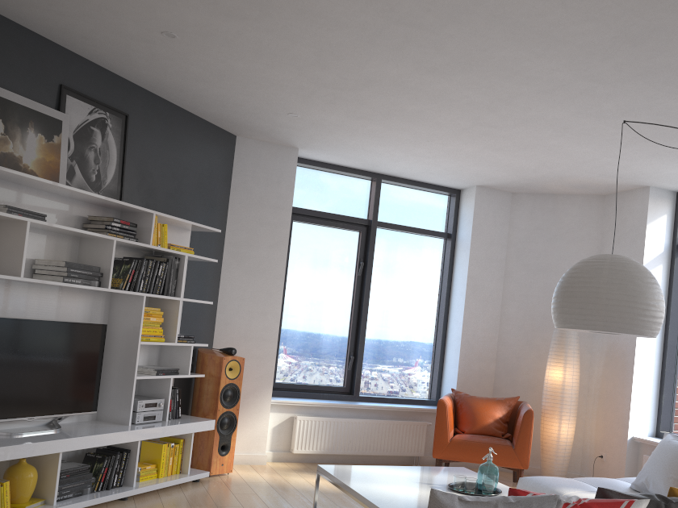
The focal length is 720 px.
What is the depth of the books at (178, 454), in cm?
566.8
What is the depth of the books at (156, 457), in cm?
544.5
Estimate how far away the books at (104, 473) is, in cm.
492.7
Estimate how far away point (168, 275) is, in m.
5.453
